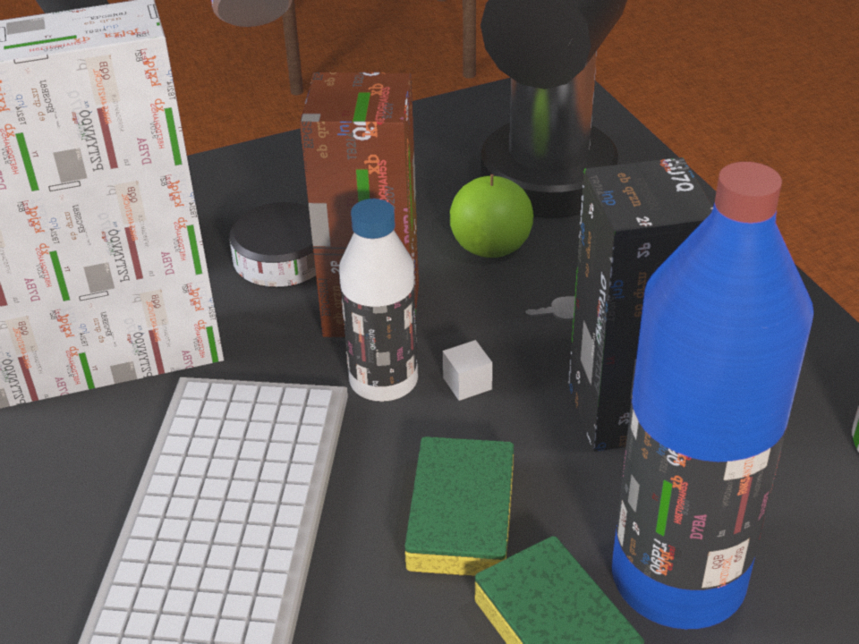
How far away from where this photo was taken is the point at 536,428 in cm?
89.9

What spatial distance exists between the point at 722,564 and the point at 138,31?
49.7 centimetres

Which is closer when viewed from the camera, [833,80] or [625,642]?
[625,642]

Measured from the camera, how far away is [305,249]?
101.6 cm

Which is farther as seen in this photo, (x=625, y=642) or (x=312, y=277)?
(x=312, y=277)

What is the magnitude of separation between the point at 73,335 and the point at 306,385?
0.581ft

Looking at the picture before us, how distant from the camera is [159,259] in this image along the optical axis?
0.885 meters

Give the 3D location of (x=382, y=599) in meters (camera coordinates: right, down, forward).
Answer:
(-0.030, 0.180, 0.786)

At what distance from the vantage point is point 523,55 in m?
1.010

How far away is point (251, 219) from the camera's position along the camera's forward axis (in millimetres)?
1048

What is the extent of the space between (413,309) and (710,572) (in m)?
0.292

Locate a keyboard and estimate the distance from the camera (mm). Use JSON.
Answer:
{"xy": [223, 517], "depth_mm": 820}

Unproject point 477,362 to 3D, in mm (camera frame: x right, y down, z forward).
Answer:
(36, 31, 914)

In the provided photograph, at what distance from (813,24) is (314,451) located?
2312 millimetres

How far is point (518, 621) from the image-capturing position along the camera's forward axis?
0.738 m

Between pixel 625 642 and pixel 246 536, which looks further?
pixel 246 536

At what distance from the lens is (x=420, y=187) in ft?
3.743

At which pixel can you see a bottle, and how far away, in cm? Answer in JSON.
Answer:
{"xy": [378, 305], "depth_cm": 86.3}

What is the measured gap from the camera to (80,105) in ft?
2.595
